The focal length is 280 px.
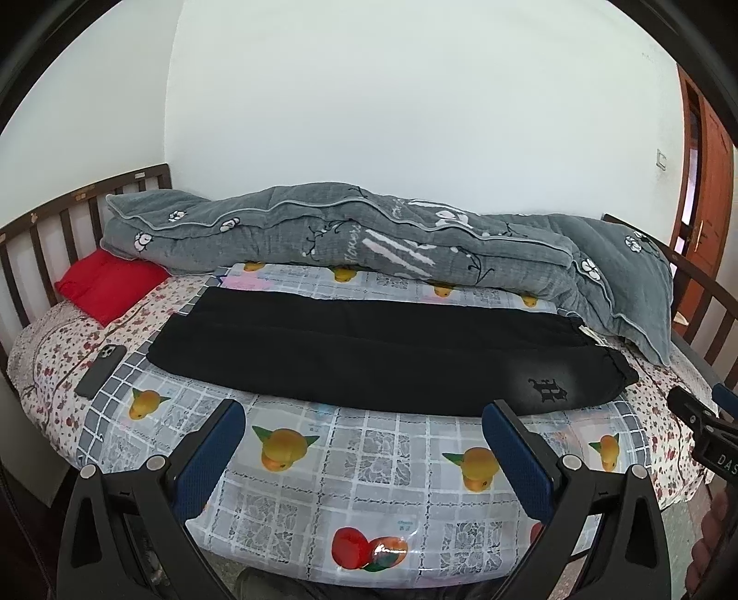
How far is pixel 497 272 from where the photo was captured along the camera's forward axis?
635 millimetres

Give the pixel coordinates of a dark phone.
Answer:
[99, 369]

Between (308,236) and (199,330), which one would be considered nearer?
(199,330)

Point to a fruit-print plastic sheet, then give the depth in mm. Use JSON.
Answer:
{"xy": [369, 466], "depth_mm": 308}

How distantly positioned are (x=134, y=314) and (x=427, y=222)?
2.539ft

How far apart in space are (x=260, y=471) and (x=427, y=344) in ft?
1.161

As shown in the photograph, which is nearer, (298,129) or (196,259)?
(196,259)

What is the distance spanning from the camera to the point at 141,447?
10.94 inches

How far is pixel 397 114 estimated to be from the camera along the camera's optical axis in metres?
0.730

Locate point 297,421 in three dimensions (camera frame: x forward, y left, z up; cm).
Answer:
(35.6, 9.0, -13.4)

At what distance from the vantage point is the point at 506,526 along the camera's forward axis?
0.243 m

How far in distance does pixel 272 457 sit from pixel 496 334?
0.475 meters

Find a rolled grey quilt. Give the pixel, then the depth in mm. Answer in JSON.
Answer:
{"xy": [369, 245], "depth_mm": 656}

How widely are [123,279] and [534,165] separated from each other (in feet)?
4.343

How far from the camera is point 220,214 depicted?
70.1 centimetres

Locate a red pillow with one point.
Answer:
(111, 284)

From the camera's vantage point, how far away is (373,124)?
0.760m

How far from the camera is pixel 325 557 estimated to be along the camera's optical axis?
22.5 cm

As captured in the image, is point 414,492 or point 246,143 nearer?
point 414,492

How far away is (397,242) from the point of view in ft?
2.158

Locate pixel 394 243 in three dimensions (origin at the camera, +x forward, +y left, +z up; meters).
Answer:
(0.656, -0.070, 0.183)
